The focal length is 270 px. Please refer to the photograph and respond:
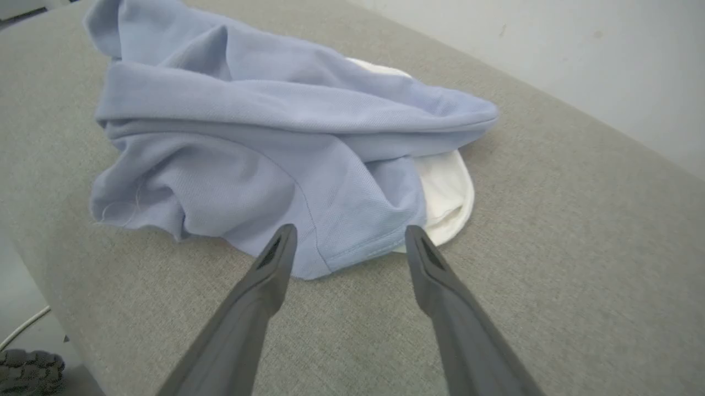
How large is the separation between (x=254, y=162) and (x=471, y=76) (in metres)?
0.26

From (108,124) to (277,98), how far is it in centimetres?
8.0

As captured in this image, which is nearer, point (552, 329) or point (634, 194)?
point (552, 329)

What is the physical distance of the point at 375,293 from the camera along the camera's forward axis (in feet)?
0.53

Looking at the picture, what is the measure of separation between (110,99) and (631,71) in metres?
0.58

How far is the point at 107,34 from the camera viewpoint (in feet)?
0.65

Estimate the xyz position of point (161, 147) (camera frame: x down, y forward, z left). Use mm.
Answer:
(-35, 129, 94)

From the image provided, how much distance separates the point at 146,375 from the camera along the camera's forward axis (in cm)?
15.4

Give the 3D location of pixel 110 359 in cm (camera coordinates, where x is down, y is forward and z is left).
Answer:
(8.6, 15.8, 14.9)

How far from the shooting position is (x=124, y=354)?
0.526ft

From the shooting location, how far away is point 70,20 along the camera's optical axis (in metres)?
0.31

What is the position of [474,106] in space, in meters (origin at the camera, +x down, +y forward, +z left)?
(-0.082, 0.197, -0.089)

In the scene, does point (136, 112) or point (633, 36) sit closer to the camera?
point (136, 112)

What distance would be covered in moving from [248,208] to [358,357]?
0.10 metres

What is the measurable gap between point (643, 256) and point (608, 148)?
114mm

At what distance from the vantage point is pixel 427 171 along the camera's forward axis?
198 millimetres

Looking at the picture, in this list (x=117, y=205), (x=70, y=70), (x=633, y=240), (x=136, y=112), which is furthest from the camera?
(x=70, y=70)

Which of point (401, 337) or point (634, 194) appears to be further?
point (634, 194)

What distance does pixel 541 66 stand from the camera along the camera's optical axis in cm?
43.3

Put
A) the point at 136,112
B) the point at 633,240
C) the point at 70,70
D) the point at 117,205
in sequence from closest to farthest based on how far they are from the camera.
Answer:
the point at 136,112 → the point at 117,205 → the point at 633,240 → the point at 70,70

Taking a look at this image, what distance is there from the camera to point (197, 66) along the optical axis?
0.16 metres

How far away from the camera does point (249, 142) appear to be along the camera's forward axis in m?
0.15

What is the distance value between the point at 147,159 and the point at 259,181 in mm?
54
